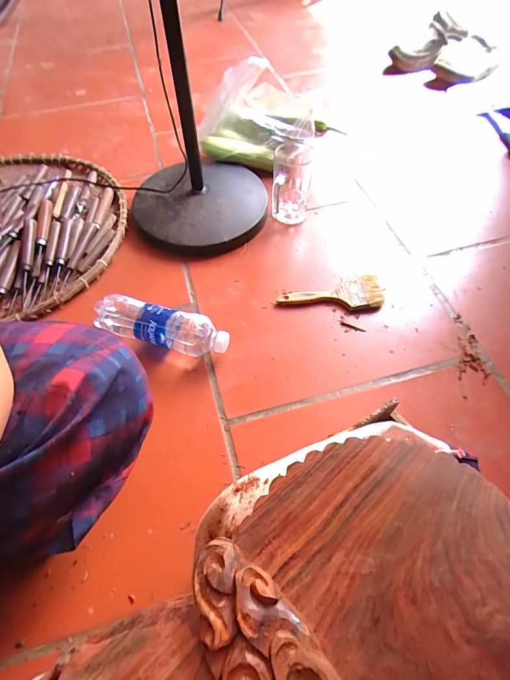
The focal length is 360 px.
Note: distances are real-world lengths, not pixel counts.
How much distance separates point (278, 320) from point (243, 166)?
0.40 metres

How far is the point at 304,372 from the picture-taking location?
554 millimetres

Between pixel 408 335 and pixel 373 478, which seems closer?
pixel 373 478

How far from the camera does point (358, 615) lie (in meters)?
0.19

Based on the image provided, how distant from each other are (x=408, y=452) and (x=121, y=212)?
71.3 centimetres

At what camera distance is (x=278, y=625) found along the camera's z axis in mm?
188

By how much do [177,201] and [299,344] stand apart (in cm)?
37.7

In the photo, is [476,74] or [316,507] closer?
[316,507]

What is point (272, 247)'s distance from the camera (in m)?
0.72

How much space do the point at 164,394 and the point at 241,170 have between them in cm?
52.4

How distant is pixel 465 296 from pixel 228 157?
1.828 ft

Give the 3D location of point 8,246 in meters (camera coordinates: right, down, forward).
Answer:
(-0.457, -0.174, 0.674)

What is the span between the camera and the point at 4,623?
0.39 meters

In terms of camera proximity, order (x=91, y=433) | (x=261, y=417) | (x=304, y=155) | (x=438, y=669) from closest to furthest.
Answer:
(x=438, y=669) < (x=91, y=433) < (x=261, y=417) < (x=304, y=155)

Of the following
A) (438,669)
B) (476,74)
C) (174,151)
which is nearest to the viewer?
(438,669)

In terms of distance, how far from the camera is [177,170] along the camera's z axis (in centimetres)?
80.3

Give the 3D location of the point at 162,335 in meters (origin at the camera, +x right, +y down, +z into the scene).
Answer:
(-0.136, -0.006, 0.540)

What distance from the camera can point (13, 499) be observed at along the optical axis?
298mm

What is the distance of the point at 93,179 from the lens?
822 mm

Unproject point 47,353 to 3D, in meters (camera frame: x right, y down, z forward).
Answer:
(-0.185, 0.012, 0.324)

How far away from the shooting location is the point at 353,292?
24.35 inches

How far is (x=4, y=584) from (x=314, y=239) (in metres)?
0.69

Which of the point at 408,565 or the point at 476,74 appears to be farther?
the point at 476,74
